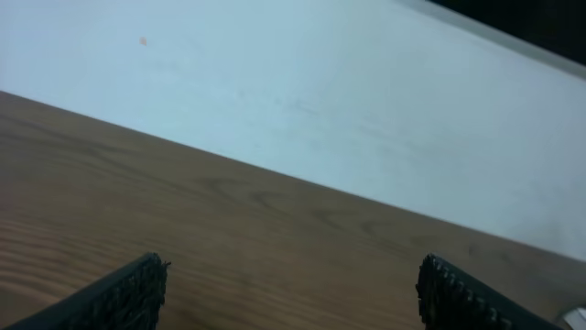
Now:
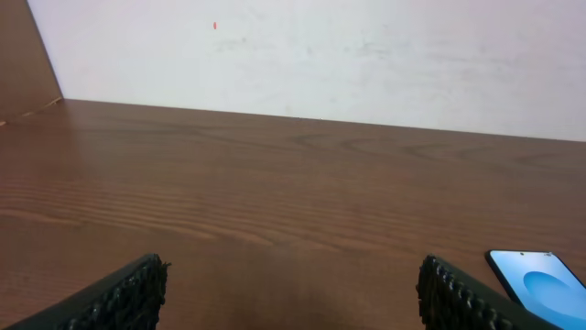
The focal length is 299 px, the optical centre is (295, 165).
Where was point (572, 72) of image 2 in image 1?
[465, 169]
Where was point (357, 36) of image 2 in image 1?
[291, 91]
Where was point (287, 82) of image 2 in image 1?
[213, 117]
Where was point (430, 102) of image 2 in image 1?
[348, 167]
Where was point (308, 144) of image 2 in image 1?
[218, 190]
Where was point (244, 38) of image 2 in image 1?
[175, 62]
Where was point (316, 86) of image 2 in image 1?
[242, 128]
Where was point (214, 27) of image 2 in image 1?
[142, 43]
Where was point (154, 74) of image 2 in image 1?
[59, 72]
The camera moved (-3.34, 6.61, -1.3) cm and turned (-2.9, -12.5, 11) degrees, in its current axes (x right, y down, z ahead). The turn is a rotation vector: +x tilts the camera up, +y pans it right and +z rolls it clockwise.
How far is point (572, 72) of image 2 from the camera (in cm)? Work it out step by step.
Same point in image 1: (465, 169)
Lens distortion: small
Without the rotation = (465, 169) rotated by (2.9, 12.5, -11) degrees = (561, 108)
Shift in y = 108 − 72 = 36 px
Pixels from centre = 108 − 165 = -57 px
Depth = (focal length × move down − pixels from centre × move ahead) / shift = (299 × 6.61 − (-57) × (-1.3)) / 36 = (1976.39 − 74.1) / 36 = 1902.29 / 36 = 52.8 cm
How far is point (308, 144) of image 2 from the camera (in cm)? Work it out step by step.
Same point in image 1: (218, 190)
Lens distortion: small
Without the rotation = (218, 190) rotated by (2.9, 12.5, -11) degrees = (289, 182)
Shift in y = 182 − 144 = 38 px
Pixels from centre = 182 − 165 = 17 px
Depth = (focal length × move down − pixels from centre × move ahead) / shift = (299 × 6.61 − 17 × (-1.3)) / 38 = (1976.39 − (-22.1)) / 38 = 1998.49 / 38 = 52.6 cm
